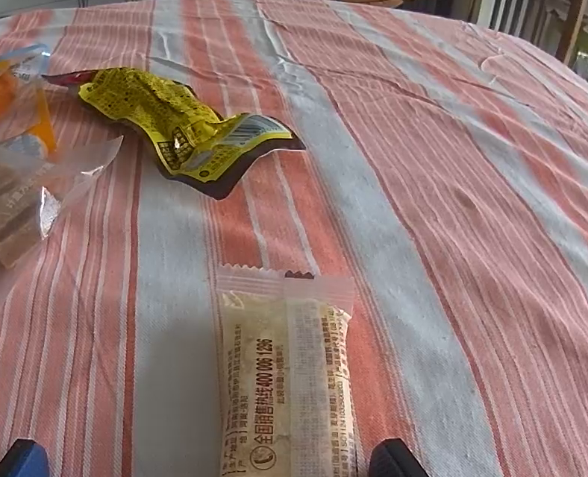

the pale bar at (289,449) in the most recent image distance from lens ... 3.8 in
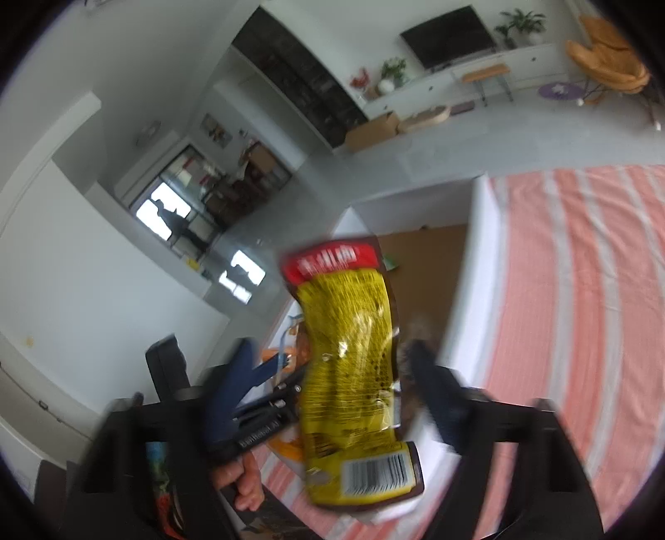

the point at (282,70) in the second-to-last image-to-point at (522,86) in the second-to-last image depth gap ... 2.9 in
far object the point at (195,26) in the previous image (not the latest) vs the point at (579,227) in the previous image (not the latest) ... The point at (195,26) in the previous image (not the latest)
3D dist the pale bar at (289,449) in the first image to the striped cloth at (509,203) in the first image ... 7.0 in
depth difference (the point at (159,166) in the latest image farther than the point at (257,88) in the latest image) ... 22.7 in
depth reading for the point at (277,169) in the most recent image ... 162.4 in
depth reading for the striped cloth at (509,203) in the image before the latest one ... 8.6 in
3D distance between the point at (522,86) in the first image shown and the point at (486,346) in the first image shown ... 12.7 in
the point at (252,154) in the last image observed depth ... 151.6 in
